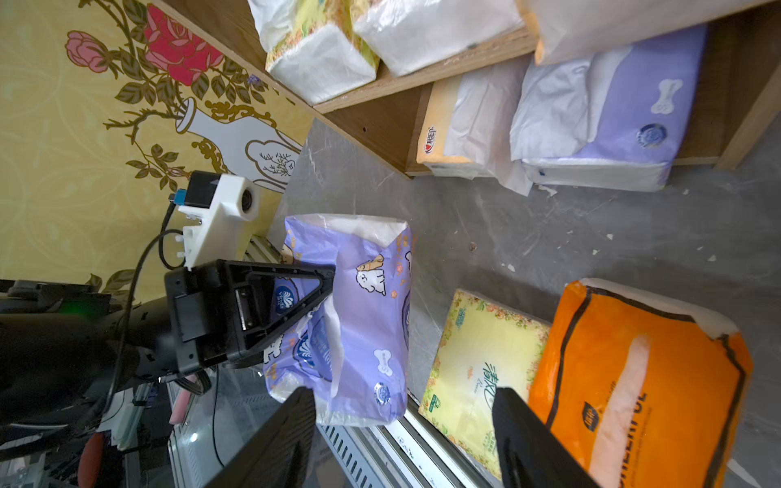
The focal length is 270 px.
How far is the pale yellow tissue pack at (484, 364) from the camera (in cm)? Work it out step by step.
Real size: about 12.1 cm
Edge pixels: (458, 444), (504, 306)
Size in pixels = sqrt((504 - 458)^2 + (444 - 306)^2) = 145 px
Depth = focal length * real size / size in pixels = 270 * 12.1 / 145 = 22.5 cm
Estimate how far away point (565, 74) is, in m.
0.203
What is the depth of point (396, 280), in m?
0.221
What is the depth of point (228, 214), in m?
0.229
